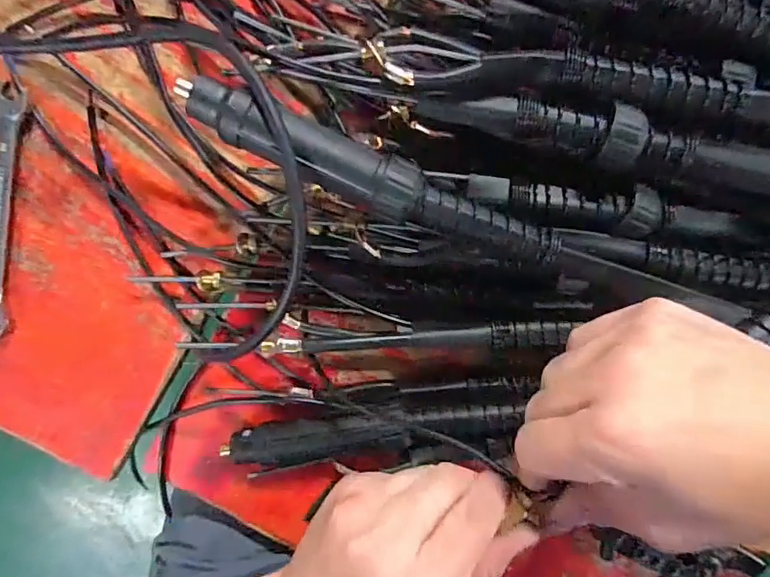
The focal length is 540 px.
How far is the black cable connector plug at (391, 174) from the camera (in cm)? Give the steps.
Edge pixels: (174, 89), (561, 254)
True size ≈ 20.1 cm
Apparent size = sqrt((561 - 174)^2 + (254 - 89)^2) = 421 px
Distance = focal length * true size / apparent size = 540 * 20.1 / 421 = 25.8 cm
